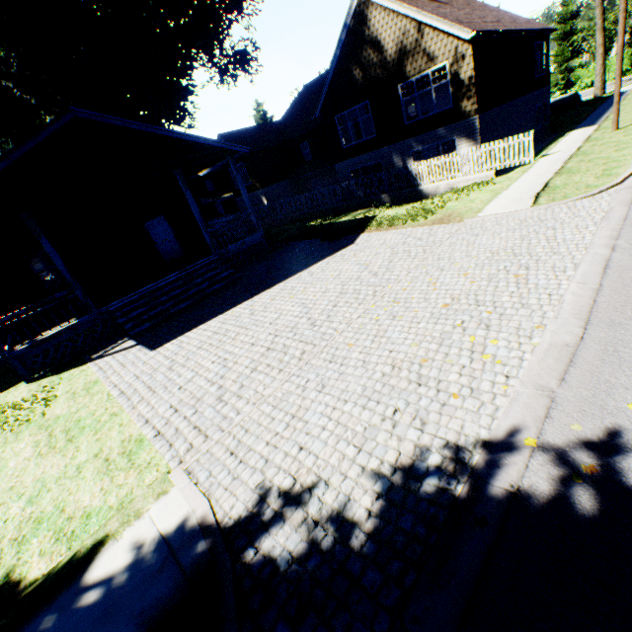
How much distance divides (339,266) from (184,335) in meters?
5.11

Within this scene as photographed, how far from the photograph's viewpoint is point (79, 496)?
459 centimetres

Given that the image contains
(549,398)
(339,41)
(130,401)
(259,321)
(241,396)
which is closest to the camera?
(549,398)

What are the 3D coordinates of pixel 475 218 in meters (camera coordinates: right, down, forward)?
(4.83, -2.95, 9.58)

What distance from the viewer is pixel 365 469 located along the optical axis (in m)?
3.41

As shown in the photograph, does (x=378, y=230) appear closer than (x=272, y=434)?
No

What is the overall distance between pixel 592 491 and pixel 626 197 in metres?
8.31

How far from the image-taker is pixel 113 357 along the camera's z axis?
9359 millimetres

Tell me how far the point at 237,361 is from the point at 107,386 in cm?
366

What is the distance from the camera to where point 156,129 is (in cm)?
1098

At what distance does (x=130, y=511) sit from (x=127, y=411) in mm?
2835

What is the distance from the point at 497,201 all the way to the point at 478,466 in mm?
9885

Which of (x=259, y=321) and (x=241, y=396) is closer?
(x=241, y=396)

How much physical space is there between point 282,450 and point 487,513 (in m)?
2.29

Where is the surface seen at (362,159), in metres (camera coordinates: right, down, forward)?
(3.27, -10.91, 22.03)

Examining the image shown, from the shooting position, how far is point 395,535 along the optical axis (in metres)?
2.78

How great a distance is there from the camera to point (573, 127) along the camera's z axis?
59.7ft

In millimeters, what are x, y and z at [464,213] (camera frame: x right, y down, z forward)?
(5019, -3452, 10672)

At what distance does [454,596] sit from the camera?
2.31m

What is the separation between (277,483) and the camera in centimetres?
360

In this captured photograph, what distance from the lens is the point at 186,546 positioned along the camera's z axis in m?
3.24

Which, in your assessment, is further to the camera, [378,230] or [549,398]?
[378,230]

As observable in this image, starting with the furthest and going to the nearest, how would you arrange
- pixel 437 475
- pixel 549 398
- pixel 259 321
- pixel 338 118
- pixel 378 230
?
pixel 338 118 → pixel 378 230 → pixel 259 321 → pixel 549 398 → pixel 437 475
